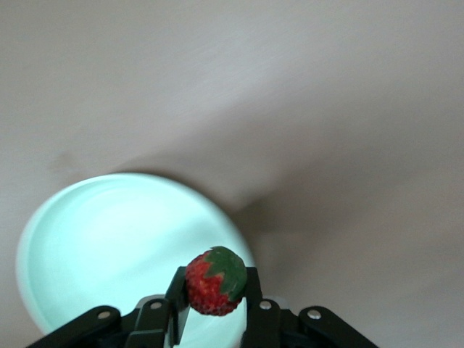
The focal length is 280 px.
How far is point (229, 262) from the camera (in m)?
0.140
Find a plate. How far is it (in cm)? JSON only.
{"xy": [109, 242], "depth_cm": 25.0}
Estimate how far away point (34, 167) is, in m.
0.245
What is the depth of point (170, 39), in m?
0.213
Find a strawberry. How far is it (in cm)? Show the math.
Location: (216, 273)
Edge pixels: (216, 246), (216, 315)
Span in the image = 315 − 246 = 69 px
Physical span ≈ 3.2 cm
Distance from the camera = focal length × physical span / span in the image = 280 × 3.2 / 69 = 13.0 cm
